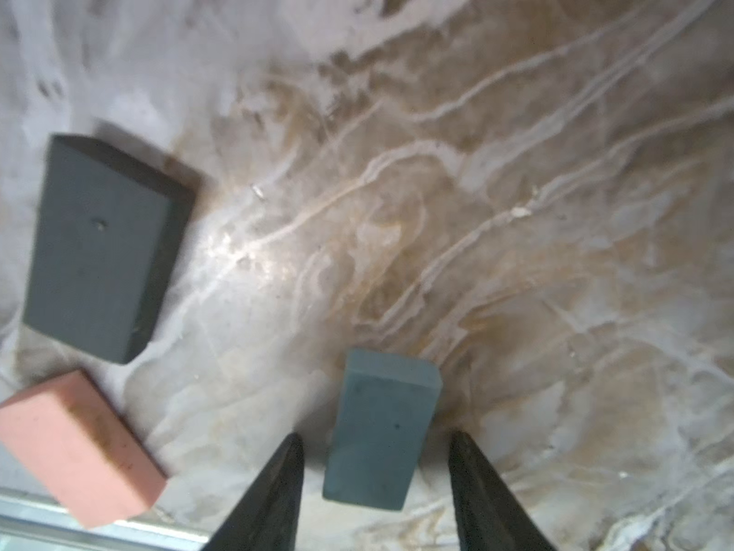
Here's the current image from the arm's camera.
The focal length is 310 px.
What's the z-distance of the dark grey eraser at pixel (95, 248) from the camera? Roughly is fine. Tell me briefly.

0.07 m from the camera.

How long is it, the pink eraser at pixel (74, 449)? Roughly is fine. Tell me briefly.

It's 0.05 m long.

